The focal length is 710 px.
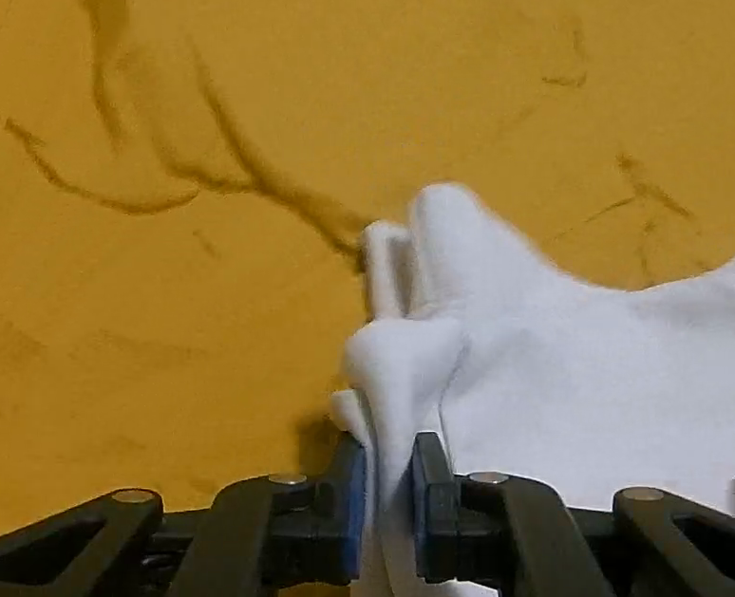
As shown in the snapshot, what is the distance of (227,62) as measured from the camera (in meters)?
0.241

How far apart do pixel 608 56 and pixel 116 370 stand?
39.5 cm

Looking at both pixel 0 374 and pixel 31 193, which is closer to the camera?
pixel 0 374

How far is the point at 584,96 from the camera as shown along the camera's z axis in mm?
384

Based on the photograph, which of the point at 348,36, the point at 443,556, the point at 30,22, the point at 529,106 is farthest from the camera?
the point at 529,106

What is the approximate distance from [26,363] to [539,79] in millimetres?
311

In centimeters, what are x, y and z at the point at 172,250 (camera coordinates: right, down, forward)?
(-5.3, -1.3, 18.7)

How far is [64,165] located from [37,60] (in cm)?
4.5

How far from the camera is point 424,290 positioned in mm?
188

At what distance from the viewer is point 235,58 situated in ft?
0.803

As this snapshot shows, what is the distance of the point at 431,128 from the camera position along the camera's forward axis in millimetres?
287

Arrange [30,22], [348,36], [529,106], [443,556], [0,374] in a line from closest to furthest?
[443,556] < [0,374] < [30,22] < [348,36] < [529,106]

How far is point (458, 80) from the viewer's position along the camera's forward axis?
320 mm

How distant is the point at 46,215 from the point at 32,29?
0.079m

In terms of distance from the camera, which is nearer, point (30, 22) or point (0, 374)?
point (0, 374)

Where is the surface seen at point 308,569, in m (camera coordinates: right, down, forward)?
(-0.009, 0.040, 0.098)

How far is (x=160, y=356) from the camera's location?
0.168 meters

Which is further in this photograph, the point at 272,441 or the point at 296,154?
the point at 296,154

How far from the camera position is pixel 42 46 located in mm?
202

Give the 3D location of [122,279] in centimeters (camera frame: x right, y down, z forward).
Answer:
(-6.3, -0.5, 17.4)

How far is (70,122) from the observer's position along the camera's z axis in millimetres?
193

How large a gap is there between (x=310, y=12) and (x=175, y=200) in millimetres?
131
